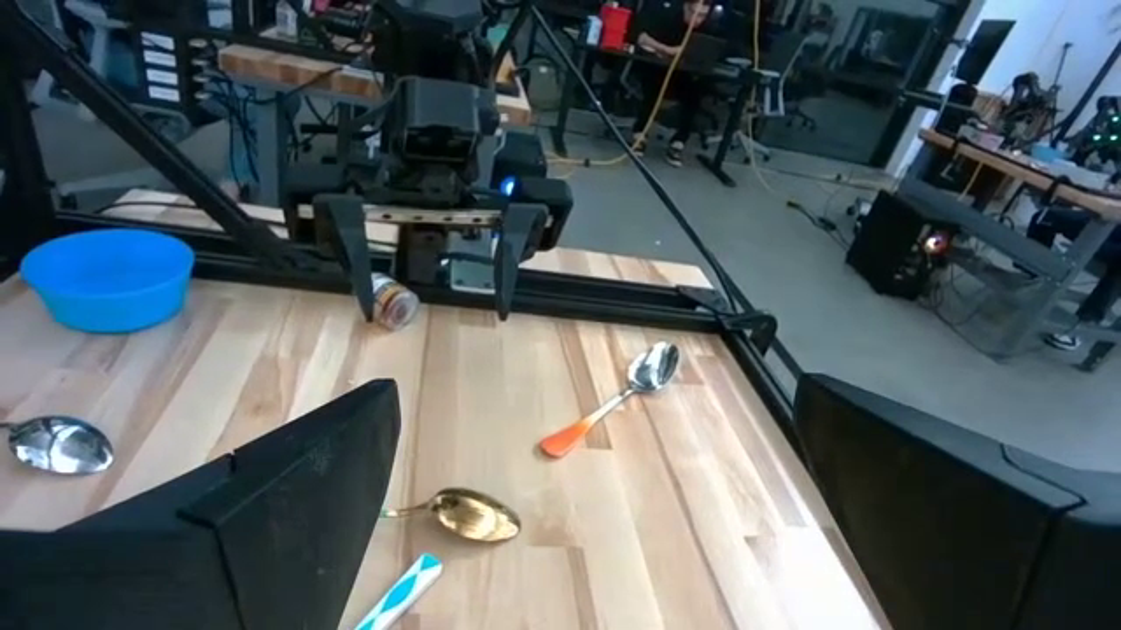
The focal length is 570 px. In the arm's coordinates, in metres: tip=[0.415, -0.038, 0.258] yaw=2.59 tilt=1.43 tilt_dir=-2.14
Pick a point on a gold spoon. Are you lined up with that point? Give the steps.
Gold spoon: pixel (473, 515)
Going straight down, the gripper lands: below the image
Error right in the image ≈ -0.027 m
Error up in the image ≈ 0.190 m
Image right, in the arm's axes = (cos(yaw), sin(yaw)) = (cos(2.59), sin(2.59)) = (-0.852, 0.524)
Image up, in the arm's axes = (-sin(yaw), cos(yaw)) = (-0.524, -0.852)
Move = error right × image right + error up × image up = -0.027 × (-0.852, 0.524) + 0.190 × (-0.524, -0.852) = (-0.077, -0.176) m
Target = tip + move = (0.415, -0.038) + (-0.077, -0.176) = (0.338, -0.214) m
Length of the move = √((-0.077)² + (-0.176)²) = 0.192 m
Lined up (within 0.02 m)? 0.192 ≥ 0.02, so no
